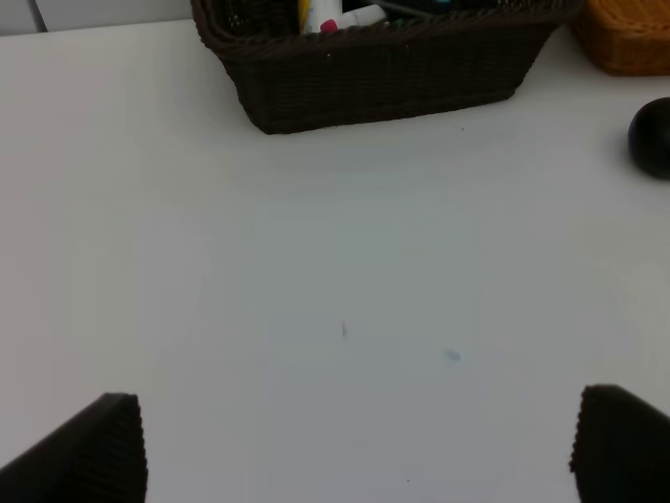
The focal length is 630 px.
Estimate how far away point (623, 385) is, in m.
0.411
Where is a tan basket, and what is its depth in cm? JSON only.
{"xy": [628, 41], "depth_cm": 55.5}
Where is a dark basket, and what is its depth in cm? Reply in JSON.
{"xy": [387, 74], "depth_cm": 50.6}
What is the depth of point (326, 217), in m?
0.489
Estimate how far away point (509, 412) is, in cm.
39.7
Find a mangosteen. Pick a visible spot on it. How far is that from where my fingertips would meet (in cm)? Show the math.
Where the fingertips would meet: pixel (358, 410), depth ≈ 12.4 cm
Mangosteen: pixel (650, 137), depth ≈ 49.8 cm
Forward = object depth − fingertip depth = 49.8 − 12.4 = 37.4 cm
Right of the fingertips ≈ 23.7 cm
Down from the fingertips ≈ -12.1 cm
Distance = √(forward² + right² + down²) = √(37.4² + 23.7² + (-12.1)²) = 45.9 cm
